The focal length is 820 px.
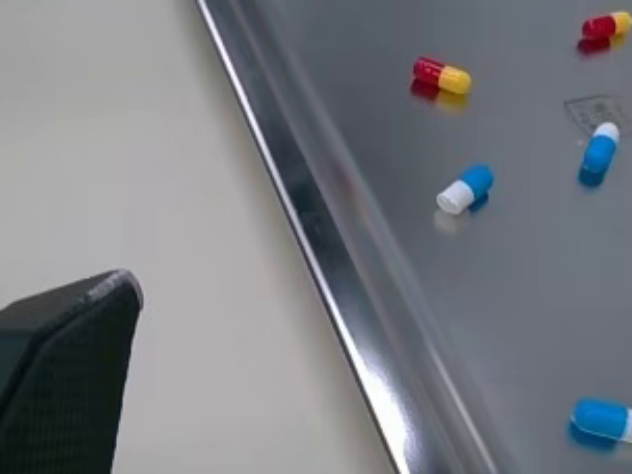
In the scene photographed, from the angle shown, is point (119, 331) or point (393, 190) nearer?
point (119, 331)

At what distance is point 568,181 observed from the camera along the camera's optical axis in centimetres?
23.4

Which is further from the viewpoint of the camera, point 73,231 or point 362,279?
point 73,231

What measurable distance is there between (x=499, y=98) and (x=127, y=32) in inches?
4.98

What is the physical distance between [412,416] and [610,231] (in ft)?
0.312

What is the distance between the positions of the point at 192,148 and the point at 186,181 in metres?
0.014

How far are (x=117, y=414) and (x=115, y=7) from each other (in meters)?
0.225

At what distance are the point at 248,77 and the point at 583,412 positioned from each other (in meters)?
0.125

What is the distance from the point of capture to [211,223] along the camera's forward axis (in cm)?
22.1

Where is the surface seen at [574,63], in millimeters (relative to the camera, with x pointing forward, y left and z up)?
(271, -87, 58)

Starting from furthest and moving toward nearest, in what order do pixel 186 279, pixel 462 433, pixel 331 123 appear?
pixel 331 123
pixel 186 279
pixel 462 433

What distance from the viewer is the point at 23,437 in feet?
0.221

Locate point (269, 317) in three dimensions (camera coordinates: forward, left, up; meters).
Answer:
(0.199, 0.012, -0.020)

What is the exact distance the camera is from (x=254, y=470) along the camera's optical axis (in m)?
0.172

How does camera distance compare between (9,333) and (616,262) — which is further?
(616,262)

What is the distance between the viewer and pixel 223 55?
9.22 inches

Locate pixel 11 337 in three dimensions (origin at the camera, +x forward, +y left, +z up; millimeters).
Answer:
(74, 28, -9)

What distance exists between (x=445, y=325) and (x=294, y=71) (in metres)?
0.106

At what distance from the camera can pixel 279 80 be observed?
0.252 meters

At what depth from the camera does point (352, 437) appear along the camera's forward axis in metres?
0.178

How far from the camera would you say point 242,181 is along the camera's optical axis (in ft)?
0.758

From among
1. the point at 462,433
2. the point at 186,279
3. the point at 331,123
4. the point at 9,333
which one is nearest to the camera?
the point at 9,333

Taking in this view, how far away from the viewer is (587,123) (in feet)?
0.822
